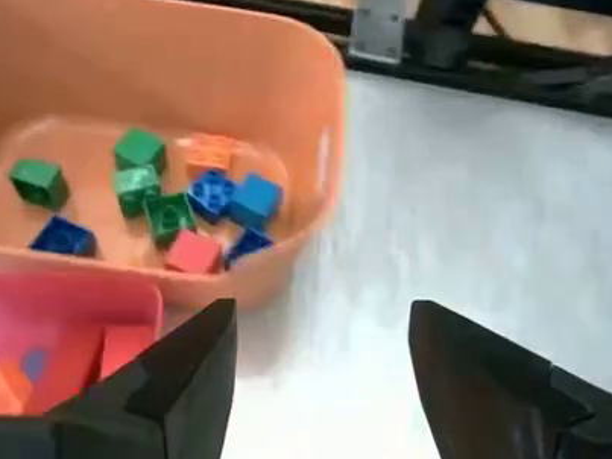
Q1. How far does the camera sit from the surface at (257, 275)?
A1. 27.3 centimeters

Q2. Can you estimate how far the surface at (567, 362) is from the surface at (511, 174)?
A2. 16.6 centimeters

Q3. For the surface at (511, 174) and the surface at (132, 230), whose distance to the camera is larger?
A3. The surface at (511, 174)

Q4. How far into the scene is the surface at (567, 362), counting from the camera?
A4. 36.2 centimeters

Q5. More than 90 centimeters between the camera and the surface at (272, 70)? Yes or no?
A5. No

Q6. Tell me how far into the scene the surface at (494, 316) sits, measured from the camera.
A6. 37.1 centimeters

Q7. How far does the camera sit from the surface at (198, 330)?
A7. 8.7 centimeters

